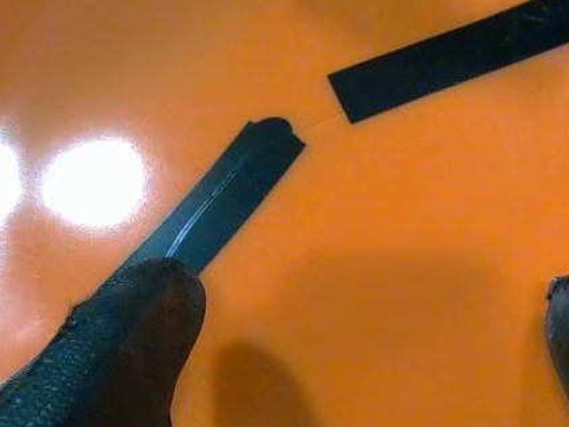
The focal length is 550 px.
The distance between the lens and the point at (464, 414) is 98 millimeters.
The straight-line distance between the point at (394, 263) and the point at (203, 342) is 43 millimeters.
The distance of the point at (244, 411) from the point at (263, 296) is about 24 millimeters.
